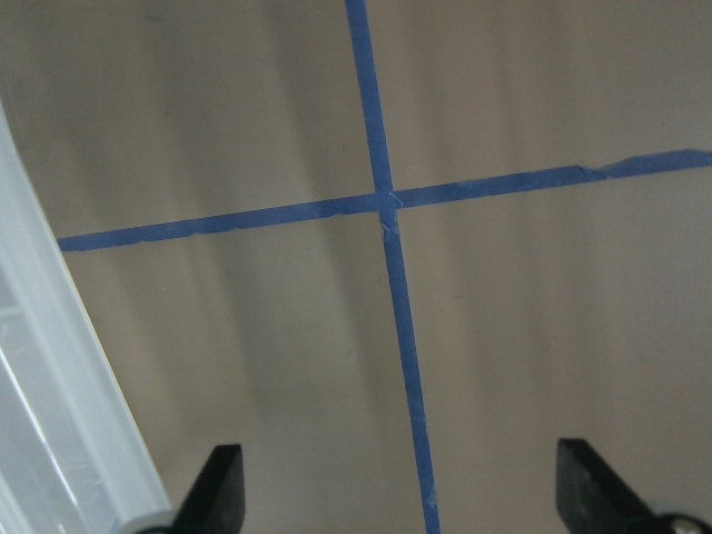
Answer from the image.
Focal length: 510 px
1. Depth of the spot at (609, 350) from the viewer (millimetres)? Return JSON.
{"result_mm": 292}
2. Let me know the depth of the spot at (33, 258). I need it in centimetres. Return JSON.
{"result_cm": 32.1}
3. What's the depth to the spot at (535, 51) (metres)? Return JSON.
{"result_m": 0.251}
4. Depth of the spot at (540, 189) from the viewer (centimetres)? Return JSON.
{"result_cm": 27.0}
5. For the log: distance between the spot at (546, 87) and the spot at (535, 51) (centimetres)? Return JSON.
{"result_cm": 1.8}
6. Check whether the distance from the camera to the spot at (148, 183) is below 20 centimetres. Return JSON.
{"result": false}
